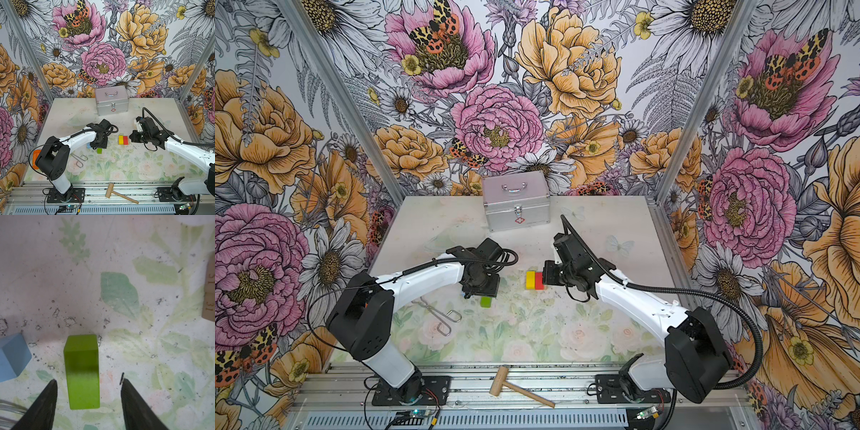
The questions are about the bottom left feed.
Question: The light blue cube at x=0, y=359: still ahead of the fingertips after they advance 3.1 centimetres in the direction they face? Yes or no?
Answer: no

Question: Figure out whether the light blue cube at x=0, y=359 lies left or right of the hand.
Answer: left

Question: Quick one: in the hand's frame, is the light blue cube at x=0, y=359 up or down from the tool line, and how far?
Answer: 1.4 centimetres up

Question: Tell me the along-axis distance from the gripper's tips to the green bar at x=81, y=369.
Answer: about 1.6 centimetres

